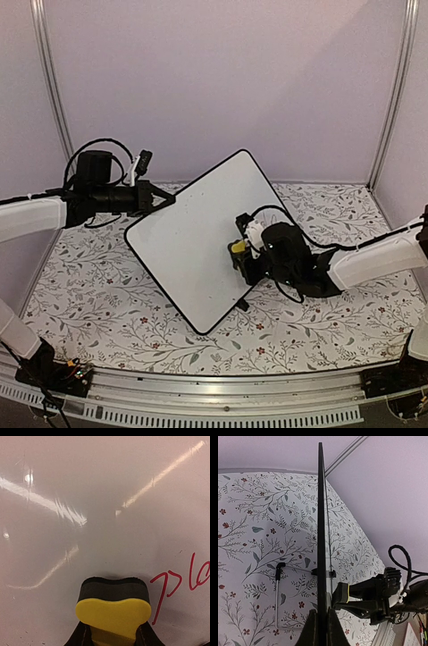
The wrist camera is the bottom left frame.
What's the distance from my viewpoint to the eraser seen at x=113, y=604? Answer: 6.3 centimetres
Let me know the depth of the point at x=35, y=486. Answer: 9.0 centimetres
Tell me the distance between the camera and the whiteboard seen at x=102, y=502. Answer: 9.3 centimetres
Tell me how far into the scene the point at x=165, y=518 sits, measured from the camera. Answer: 9.6 centimetres
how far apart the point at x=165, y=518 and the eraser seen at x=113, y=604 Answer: 6.7 centimetres
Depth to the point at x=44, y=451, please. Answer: 8.7 centimetres
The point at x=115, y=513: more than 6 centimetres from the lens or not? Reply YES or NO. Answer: YES
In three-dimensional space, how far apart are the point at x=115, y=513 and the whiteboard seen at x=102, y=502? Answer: 1.1 centimetres
